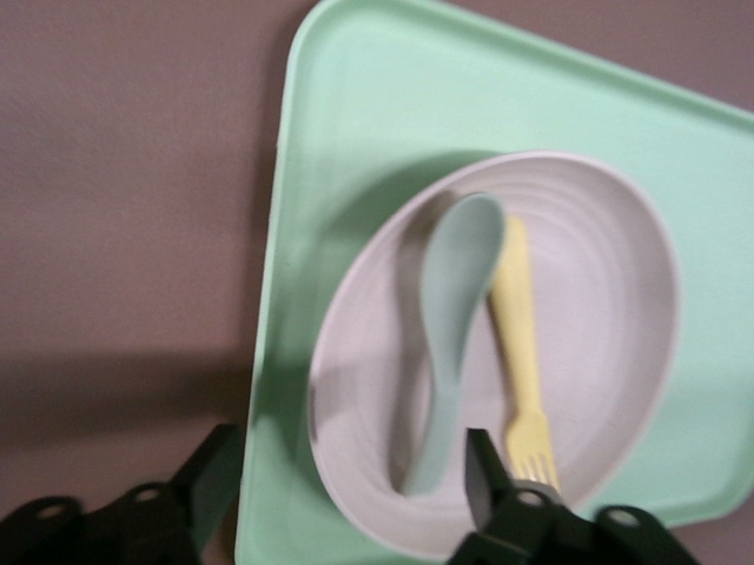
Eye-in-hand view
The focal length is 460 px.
Vertically, in the tool's frame, how far is it from the tool tip's line to the plate @ (603,259)?
2.8 inches up

What translation, sideways and vertical only, points the jaws at the tray @ (407,91)?
0.8 inches right and 5.5 inches up

Along the approach direction, how far is the fork @ (527,432) past the fingertips?
approximately 2.9 inches

From the fingertips, how far forward (along the gripper axis) is the plate @ (603,259)?
approximately 2.9 inches

How far away does the tray @ (407,91) sit from the point where this was shot?
approximately 7.2 inches

Tell me if the fork @ (527,432) is further right than the fingers. Write 1 for yes and 0 for no.
1

